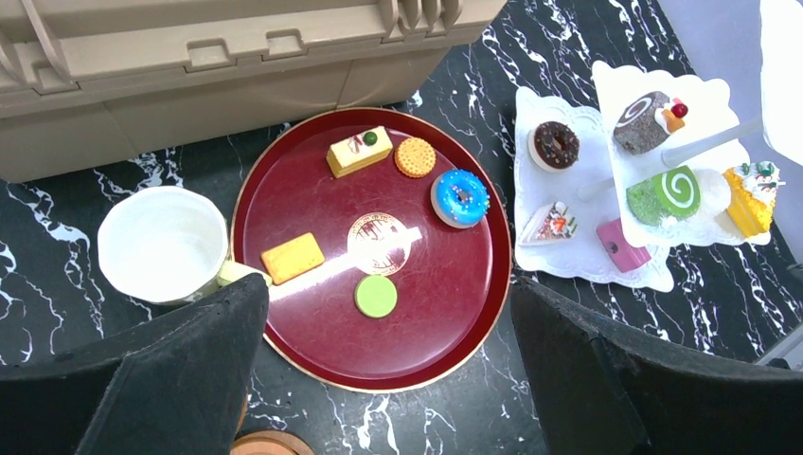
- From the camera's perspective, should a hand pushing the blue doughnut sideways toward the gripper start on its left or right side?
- right
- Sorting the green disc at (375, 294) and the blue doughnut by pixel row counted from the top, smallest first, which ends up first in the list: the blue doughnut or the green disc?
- the blue doughnut
